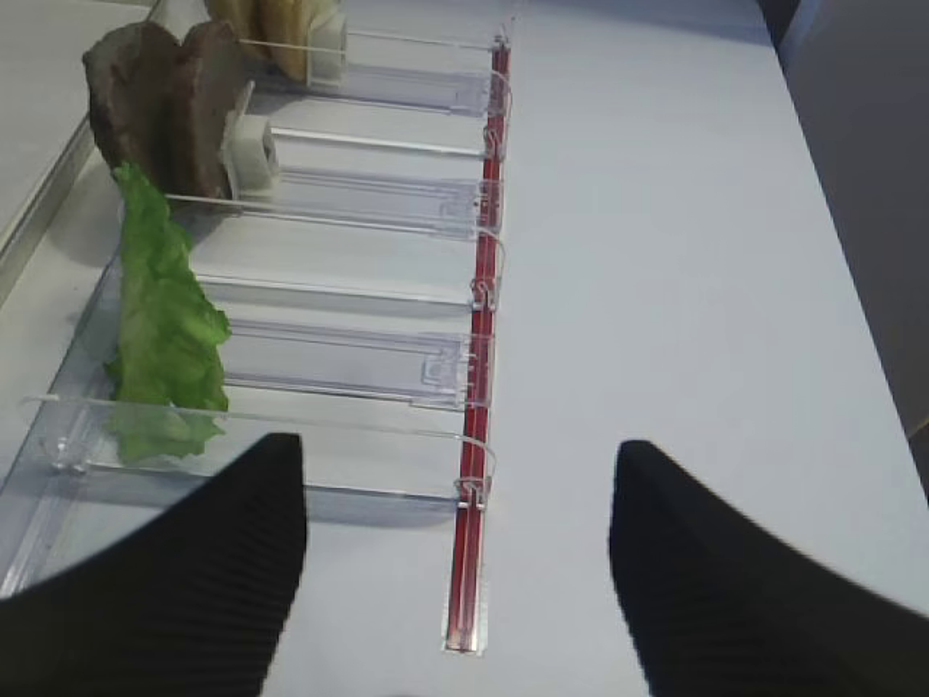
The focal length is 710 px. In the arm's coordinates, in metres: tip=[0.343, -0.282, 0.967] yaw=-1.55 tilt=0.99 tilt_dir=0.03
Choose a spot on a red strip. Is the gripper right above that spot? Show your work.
Red strip: at (488, 333)
Spot straight below the gripper: (466, 662)
Gap right in the image ~ 0.010 m
Gap up in the image ~ 0.149 m
Image right, in the arm's axes = (cos(yaw), sin(yaw)) = (cos(-1.55), sin(-1.55)) = (0.021, -1.000)
Image up, in the arm's axes = (-sin(yaw), cos(yaw)) = (1.000, 0.021)
Move = gap right * image right + gap up * image up = 0.010 * (0.021, -1.000) + 0.149 * (1.000, 0.021) = (0.149, -0.007) m
Goal = tip + move = (0.343, -0.282) + (0.149, -0.007) = (0.492, -0.289) m
Distance to move = sqrt(0.149**2 + (-0.007)**2) = 0.149 m
Lined up (within 0.02 m)? 0.149 >= 0.02, so no
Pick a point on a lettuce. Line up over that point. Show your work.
Lettuce: at (161, 318)
Spot straight below the gripper: (466, 662)
Gap right in the image ~ -0.111 m
Gap up in the image ~ 0.100 m
Image right, in the arm's axes = (cos(yaw), sin(yaw)) = (cos(-1.55), sin(-1.55)) = (0.021, -1.000)
Image up, in the arm's axes = (-sin(yaw), cos(yaw)) = (1.000, 0.021)
Move = gap right * image right + gap up * image up = -0.111 * (0.021, -1.000) + 0.100 * (1.000, 0.021) = (0.098, 0.113) m
Goal = tip + move = (0.343, -0.282) + (0.098, 0.113) = (0.441, -0.169) m
Distance to move = sqrt(0.098**2 + 0.113**2) = 0.150 m
Lined up before moving (within 0.02 m)? 0.150 >= 0.02, so no
